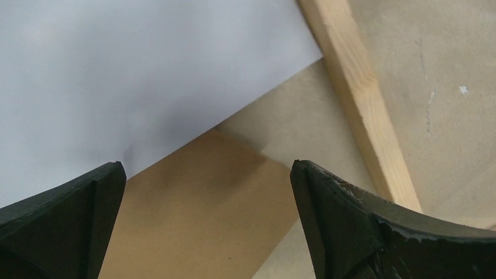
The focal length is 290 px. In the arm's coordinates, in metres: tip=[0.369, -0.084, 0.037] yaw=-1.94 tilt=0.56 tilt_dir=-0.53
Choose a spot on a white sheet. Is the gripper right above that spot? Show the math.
White sheet: at (104, 51)
Where the gripper would land: (207, 153)
Gap right in the picture: about -0.051 m
Gap up in the picture: about 0.057 m
Picture right, in the arm's axes = (cos(yaw), sin(yaw)) = (cos(-1.94), sin(-1.94)) = (-0.361, -0.933)
Picture up, in the arm's axes = (-sin(yaw), cos(yaw)) = (0.933, -0.361)
Move = gap right * picture right + gap up * picture up = -0.051 * (-0.361, -0.933) + 0.057 * (0.933, -0.361) = (0.072, 0.027) m
Target = tip + move = (0.369, -0.084) + (0.072, 0.027) = (0.441, -0.057) m
Length of the move = sqrt(0.072^2 + 0.027^2) = 0.077 m
Lined up (within 0.02 m)? 0.077 >= 0.02, so no
